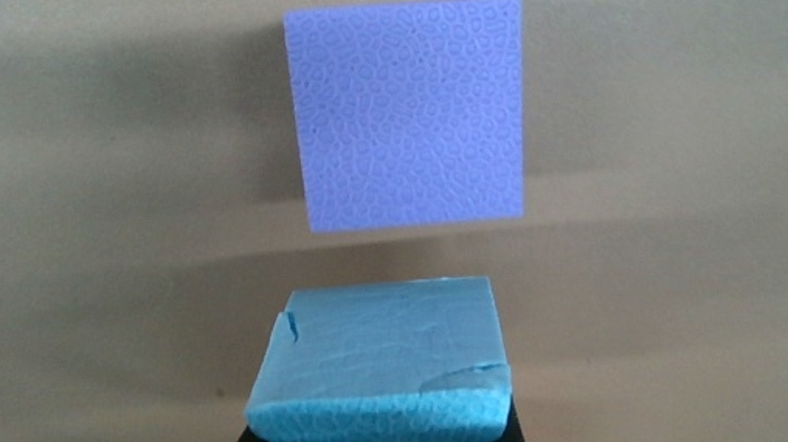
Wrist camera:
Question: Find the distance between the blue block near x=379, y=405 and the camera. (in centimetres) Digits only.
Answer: 13.0

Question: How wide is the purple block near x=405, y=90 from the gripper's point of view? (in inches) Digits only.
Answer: 2.3

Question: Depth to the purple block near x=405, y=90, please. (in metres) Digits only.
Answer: 0.154

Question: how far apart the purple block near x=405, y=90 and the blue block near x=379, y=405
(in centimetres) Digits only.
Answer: 7.7

